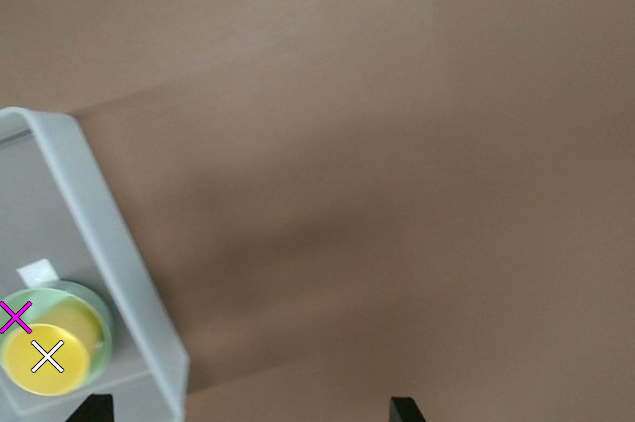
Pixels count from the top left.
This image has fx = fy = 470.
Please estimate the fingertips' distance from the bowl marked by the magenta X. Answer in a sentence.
From the end effector fingertips to the bowl marked by the magenta X it is 37.6 cm.
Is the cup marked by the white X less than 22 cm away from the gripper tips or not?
no
